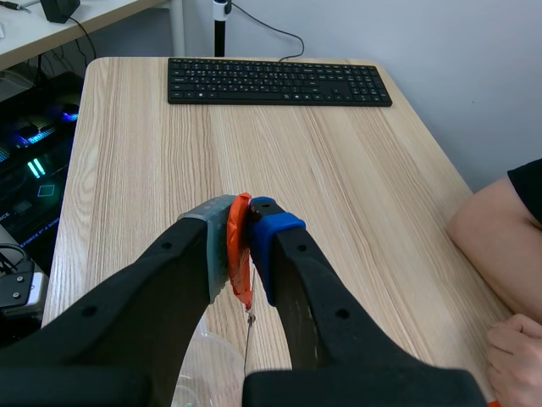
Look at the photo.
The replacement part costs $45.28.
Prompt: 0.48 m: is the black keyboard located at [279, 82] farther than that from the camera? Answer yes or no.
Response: yes

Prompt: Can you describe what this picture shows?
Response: A dark gripper holds an orange item above a light wood-grain table with a black keyboard at the far end and a person's arm at the right.

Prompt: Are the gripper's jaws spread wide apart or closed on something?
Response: The jaws are closed on something.

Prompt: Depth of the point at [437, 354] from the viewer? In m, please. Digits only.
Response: 0.364

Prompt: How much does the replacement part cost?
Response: $45.28

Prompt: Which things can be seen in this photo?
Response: A black keyboard, a wooden-topped table, a dark gripper, an orange item, a clear plastic container, some cables and part of a person are in view.

